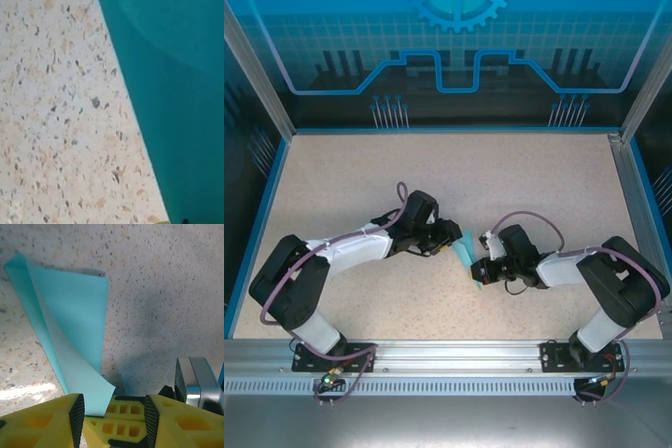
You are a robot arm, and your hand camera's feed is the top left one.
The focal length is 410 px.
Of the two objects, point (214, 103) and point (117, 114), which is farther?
point (117, 114)

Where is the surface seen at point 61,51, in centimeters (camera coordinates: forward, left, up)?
(14.7, 1.7, 2.2)

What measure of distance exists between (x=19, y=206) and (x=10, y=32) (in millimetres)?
70

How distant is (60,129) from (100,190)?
1.13 inches

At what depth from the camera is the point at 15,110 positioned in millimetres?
168

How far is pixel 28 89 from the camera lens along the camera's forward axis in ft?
0.532

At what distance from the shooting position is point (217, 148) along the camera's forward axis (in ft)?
0.296

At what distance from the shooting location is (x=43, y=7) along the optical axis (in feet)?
0.519

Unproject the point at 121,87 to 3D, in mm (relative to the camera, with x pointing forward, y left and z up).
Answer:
(122, -3, 7)

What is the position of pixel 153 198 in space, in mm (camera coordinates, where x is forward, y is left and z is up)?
(111, -11, -23)

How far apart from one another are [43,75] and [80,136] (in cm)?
3.3

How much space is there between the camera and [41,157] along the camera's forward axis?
15.3cm

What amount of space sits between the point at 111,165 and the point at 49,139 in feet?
0.112

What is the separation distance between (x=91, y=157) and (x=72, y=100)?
0.021 metres

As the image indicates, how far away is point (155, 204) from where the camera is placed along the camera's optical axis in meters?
0.110

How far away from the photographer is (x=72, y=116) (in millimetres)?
140

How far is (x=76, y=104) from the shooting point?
139mm

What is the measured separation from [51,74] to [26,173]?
39mm

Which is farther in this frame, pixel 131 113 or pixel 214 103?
pixel 131 113

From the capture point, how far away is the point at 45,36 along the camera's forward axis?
0.511 feet
